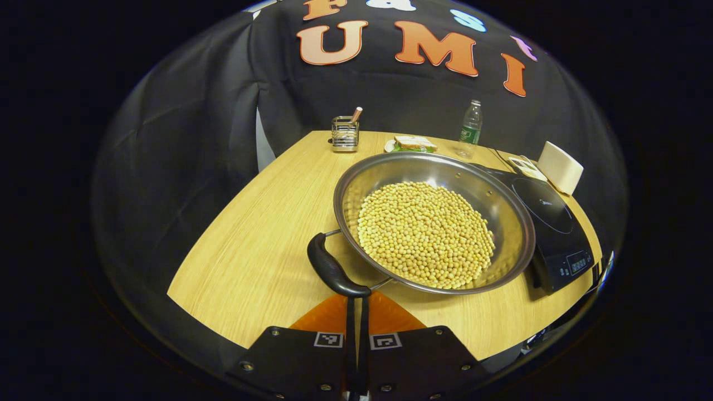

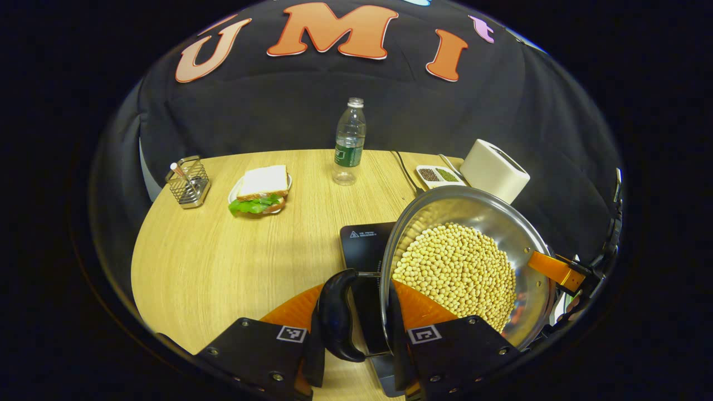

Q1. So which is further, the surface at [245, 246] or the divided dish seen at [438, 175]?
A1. divided dish seen at [438, 175]

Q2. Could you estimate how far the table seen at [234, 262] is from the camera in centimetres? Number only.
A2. 22.6

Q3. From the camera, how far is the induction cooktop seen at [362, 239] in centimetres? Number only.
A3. 25.0

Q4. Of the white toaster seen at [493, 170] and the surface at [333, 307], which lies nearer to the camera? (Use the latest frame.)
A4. surface at [333, 307]

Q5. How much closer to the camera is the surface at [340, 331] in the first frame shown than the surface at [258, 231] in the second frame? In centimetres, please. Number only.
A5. 20.5

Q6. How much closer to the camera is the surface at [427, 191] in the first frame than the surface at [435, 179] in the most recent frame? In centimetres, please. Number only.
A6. 14.2

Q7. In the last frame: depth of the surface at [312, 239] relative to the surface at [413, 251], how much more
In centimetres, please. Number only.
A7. 9.2

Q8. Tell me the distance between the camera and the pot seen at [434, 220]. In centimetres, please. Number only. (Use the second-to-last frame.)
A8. 24.9

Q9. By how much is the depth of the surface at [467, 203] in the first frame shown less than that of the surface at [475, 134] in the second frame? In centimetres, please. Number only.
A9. 28.1

